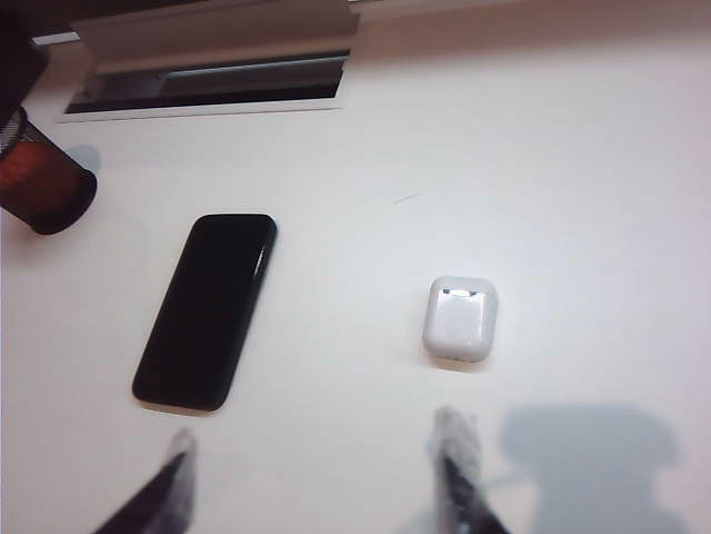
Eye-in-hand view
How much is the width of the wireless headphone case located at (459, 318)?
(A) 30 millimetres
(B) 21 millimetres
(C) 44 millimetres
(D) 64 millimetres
C
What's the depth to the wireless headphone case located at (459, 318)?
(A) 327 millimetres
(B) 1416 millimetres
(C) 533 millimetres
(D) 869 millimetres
A
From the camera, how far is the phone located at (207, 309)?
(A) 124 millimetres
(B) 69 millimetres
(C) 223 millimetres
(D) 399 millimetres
D
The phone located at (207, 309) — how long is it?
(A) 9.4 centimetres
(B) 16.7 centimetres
B
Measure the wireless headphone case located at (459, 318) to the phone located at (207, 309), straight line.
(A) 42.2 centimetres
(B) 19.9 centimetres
B
